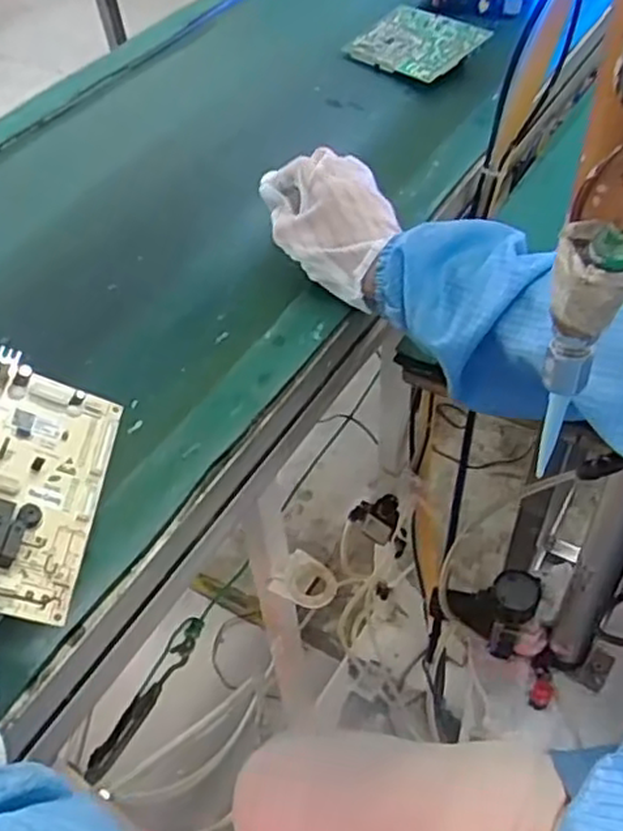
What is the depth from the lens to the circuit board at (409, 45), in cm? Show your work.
Opposite edges: (343, 51), (492, 32)
Actual size across the view ≈ 16.9 cm
Size in the image = √((492 - 343)² + (51 - 32)²) = 150 px
Focal length ≈ 740 px
Depth = focal length · actual size / size in the image = 740 · 16.9 / 150 = 83.4 cm
